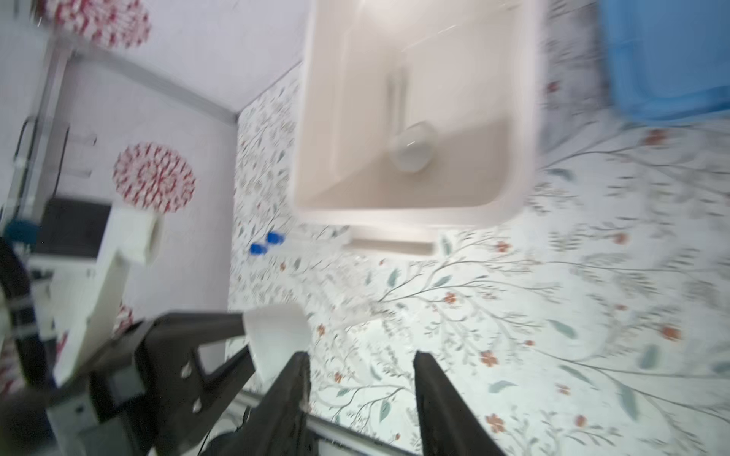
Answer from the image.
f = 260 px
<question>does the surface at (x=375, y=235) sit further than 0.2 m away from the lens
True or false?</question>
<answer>True</answer>
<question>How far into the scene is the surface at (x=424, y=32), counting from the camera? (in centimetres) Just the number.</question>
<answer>39.7</answer>
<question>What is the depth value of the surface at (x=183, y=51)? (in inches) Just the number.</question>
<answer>24.3</answer>
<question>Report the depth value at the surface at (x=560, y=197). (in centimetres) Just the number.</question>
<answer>27.7</answer>
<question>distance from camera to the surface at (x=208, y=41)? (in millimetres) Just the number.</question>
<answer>597</answer>
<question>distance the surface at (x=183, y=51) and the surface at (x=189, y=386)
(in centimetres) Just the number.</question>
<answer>74.7</answer>
